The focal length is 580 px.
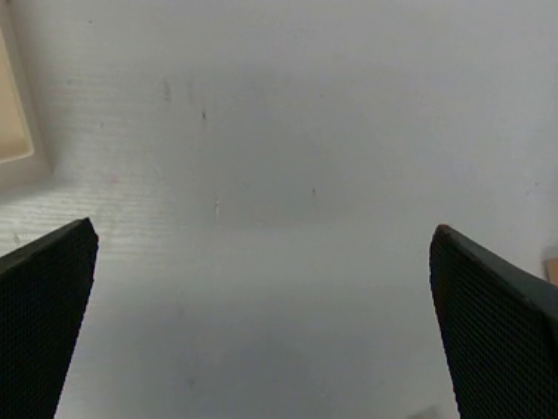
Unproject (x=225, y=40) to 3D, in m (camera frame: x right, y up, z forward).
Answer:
(-0.035, 0.111, 0.375)

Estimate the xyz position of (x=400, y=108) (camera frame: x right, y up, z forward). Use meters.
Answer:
(0.085, 0.071, 0.401)

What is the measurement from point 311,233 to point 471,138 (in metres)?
0.14

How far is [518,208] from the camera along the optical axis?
41.6 cm

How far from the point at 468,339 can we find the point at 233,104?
0.917 ft

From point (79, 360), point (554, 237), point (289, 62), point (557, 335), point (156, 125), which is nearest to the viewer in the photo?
point (557, 335)

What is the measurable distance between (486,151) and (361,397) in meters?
0.19

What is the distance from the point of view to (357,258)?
382 mm

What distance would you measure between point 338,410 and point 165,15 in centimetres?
27.3

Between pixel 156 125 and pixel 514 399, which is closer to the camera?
pixel 514 399

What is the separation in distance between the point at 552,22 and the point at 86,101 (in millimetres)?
354

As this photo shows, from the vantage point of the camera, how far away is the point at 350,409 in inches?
14.62

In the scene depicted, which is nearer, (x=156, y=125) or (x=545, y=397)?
(x=545, y=397)

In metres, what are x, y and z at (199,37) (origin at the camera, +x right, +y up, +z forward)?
(-0.052, 0.112, 0.371)

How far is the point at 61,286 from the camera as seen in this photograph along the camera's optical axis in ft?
0.42

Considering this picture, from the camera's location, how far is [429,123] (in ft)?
1.33

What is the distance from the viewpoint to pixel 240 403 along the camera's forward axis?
0.35 metres

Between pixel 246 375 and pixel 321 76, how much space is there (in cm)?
19.9

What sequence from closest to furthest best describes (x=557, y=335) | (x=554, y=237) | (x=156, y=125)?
1. (x=557, y=335)
2. (x=156, y=125)
3. (x=554, y=237)

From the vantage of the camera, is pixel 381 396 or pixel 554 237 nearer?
pixel 381 396

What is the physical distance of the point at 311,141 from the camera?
38.3 centimetres

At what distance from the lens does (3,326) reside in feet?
0.34

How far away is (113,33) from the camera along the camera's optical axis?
0.36 metres
